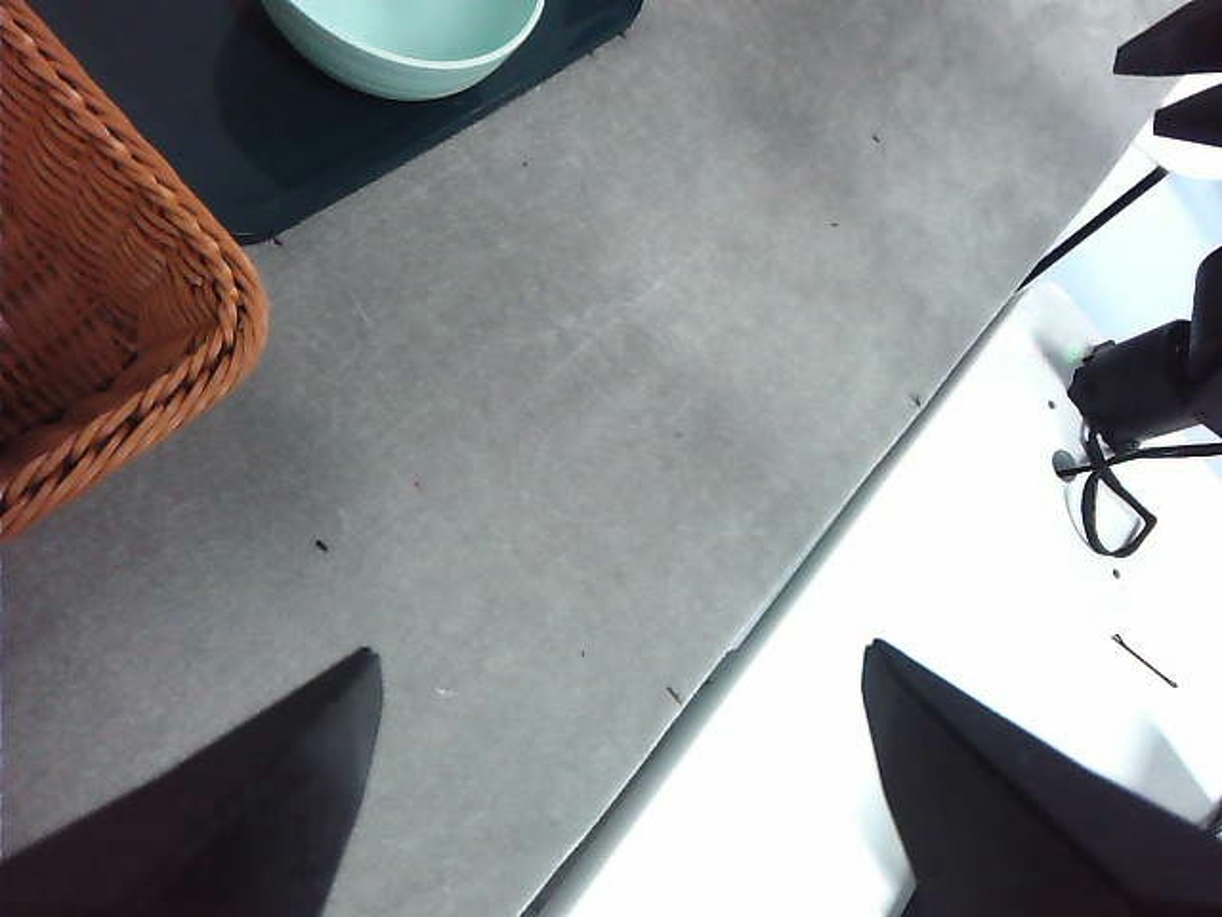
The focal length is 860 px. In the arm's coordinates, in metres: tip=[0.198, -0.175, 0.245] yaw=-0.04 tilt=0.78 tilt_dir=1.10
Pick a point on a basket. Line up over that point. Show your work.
Basket: pixel (134, 304)
Going straight down, the gripper lands at: (398, 728)
Offset right in the picture ≈ -0.104 m
Offset up in the picture ≈ 0.136 m
Picture right, in the arm's axes = (cos(yaw), sin(yaw)) = (cos(-0.04), sin(-0.04)) = (0.999, -0.040)
Picture up, in the arm's axes = (-sin(yaw), cos(yaw)) = (0.040, 0.999)
Move = offset right * picture right + offset up * picture up = -0.104 * (0.999, -0.040) + 0.136 * (0.040, 0.999) = (-0.098, 0.140) m
Goal = tip + move = (0.198, -0.175) + (-0.098, 0.140) = (0.100, -0.035) m
Length of the move = sqrt((-0.098)^2 + 0.140^2) = 0.171 m
Lined up to begin with (within 0.02 m)? 0.171 >= 0.02, so no
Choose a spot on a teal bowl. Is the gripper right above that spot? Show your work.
Teal bowl: pixel (392, 65)
Going straight down, the gripper lands at: (398, 728)
Offset right in the picture ≈ -0.029 m
Offset up in the picture ≈ 0.246 m
Picture right, in the arm's axes = (cos(yaw), sin(yaw)) = (cos(-0.04), sin(-0.04)) = (0.999, -0.040)
Picture up, in the arm's axes = (-sin(yaw), cos(yaw)) = (0.040, 0.999)
Move = offset right * picture right + offset up * picture up = -0.029 * (0.999, -0.040) + 0.246 * (0.040, 0.999) = (-0.019, 0.247) m
Goal = tip + move = (0.198, -0.175) + (-0.019, 0.247) = (0.179, 0.072) m
Length of the move = sqrt((-0.019)^2 + 0.247^2) = 0.248 m
Lined up (within 0.02 m)? 0.248 >= 0.02, so no
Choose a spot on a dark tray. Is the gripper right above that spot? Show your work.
Dark tray: pixel (260, 132)
Going straight down, the gripper lands at: (398, 728)
Offset right in the picture ≈ -0.074 m
Offset up in the picture ≈ 0.228 m
Picture right, in the arm's axes = (cos(yaw), sin(yaw)) = (cos(-0.04), sin(-0.04)) = (0.999, -0.040)
Picture up, in the arm's axes = (-sin(yaw), cos(yaw)) = (0.040, 0.999)
Move = offset right * picture right + offset up * picture up = -0.074 * (0.999, -0.040) + 0.228 * (0.040, 0.999) = (-0.065, 0.231) m
Goal = tip + move = (0.198, -0.175) + (-0.065, 0.231) = (0.133, 0.056) m
Length of the move = sqrt((-0.065)^2 + 0.231^2) = 0.240 m
Lined up (within 0.02 m)? 0.240 >= 0.02, so no
